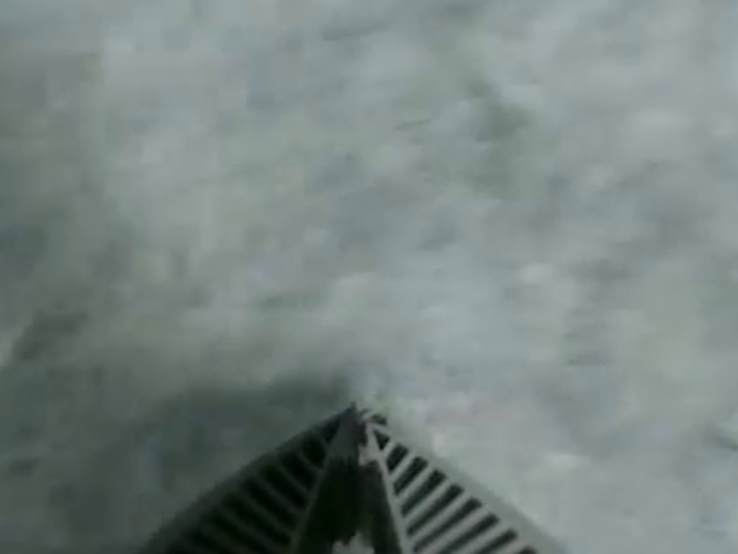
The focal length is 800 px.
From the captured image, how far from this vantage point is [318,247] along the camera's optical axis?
134 millimetres

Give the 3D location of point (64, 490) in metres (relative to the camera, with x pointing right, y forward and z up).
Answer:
(-0.051, 0.134, -0.036)

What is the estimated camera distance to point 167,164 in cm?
14.0

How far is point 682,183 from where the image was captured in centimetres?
12.6

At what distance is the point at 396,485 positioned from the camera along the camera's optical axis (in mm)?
110

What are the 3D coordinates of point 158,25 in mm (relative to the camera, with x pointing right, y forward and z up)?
(-37, 144, 44)

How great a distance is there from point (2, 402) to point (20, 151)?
44 millimetres

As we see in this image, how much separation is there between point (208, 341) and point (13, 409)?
3.5 centimetres

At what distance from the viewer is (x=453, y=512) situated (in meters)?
0.101

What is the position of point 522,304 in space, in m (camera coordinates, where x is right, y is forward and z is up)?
(0.025, 0.128, -0.004)

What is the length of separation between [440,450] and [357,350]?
2.1 cm

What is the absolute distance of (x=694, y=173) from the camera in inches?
4.95

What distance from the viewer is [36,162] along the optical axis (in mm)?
144

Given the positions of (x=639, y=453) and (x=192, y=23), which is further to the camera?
(x=192, y=23)

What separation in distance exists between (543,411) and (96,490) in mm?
75

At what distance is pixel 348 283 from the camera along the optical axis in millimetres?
133

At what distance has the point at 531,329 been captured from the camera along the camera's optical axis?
0.127m

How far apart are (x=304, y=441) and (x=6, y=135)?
0.258 feet

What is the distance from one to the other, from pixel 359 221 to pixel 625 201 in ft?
0.141
